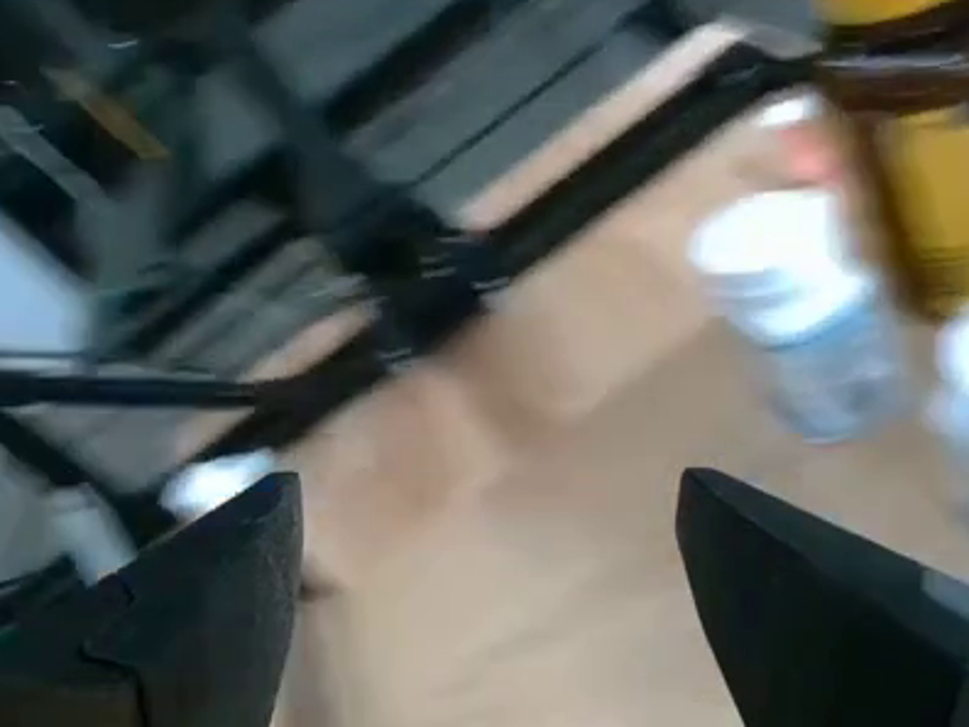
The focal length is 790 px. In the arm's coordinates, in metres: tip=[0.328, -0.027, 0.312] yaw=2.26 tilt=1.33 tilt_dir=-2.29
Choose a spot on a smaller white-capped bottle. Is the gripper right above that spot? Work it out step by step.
Smaller white-capped bottle: at (794, 292)
Going straight down, the gripper lands: below the picture
Offset right in the picture ≈ 0.058 m
Offset up in the picture ≈ 0.131 m
Picture right, in the arm's axes = (cos(yaw), sin(yaw)) = (cos(2.26), sin(2.26)) = (-0.636, 0.772)
Picture up, in the arm's axes = (-sin(yaw), cos(yaw)) = (-0.772, -0.636)
Move = offset right × picture right + offset up × picture up = 0.058 × (-0.636, 0.772) + 0.131 × (-0.772, -0.636) = (-0.138, -0.039) m
Goal = tip + move = (0.328, -0.027) + (-0.138, -0.039) = (0.190, -0.066) m
Length of the move = √((-0.138)² + (-0.039)²) = 0.143 m
Lined up (within 0.02 m)? 0.143 ≥ 0.02, so no
